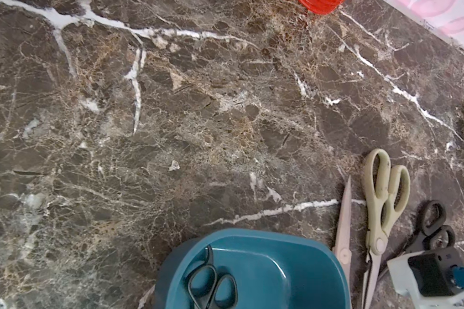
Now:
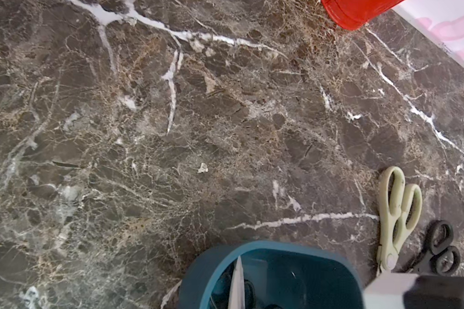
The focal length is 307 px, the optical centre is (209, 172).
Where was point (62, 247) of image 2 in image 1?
[29, 256]
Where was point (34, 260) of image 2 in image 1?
[0, 271]
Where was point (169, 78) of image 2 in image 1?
[132, 77]
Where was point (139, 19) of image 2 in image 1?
[97, 20]
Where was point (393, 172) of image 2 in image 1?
[377, 155]
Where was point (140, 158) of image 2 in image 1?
[106, 160]
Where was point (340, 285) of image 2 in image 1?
[322, 273]
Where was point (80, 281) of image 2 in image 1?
[50, 290]
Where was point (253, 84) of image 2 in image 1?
[223, 76]
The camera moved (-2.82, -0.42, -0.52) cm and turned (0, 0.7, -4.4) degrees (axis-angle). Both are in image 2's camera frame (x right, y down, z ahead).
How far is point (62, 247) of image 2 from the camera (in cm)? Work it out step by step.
In image 1: (29, 256)
Lens distortion: small
Corrected for the turn = (29, 256) rotated by (0, -0.7, 4.4) degrees = (18, 242)
Disparity in x = 18 − 62 = -44 px
Pixels from centre = 18 − 209 = -191 px
Depth = (focal length × move right − pixels from centre × move ahead) ÷ disparity = (307 × (-2.82) − (-191) × (-0.52)) ÷ (-44) = (-865.74 − 99.32) ÷ (-44) = -965.06 ÷ (-44) = 21.9 cm
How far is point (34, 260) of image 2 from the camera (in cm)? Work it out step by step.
In image 1: (0, 271)
Lens distortion: small, but non-square pixels can throw off triangulation
Depth ≈ 21.1 cm
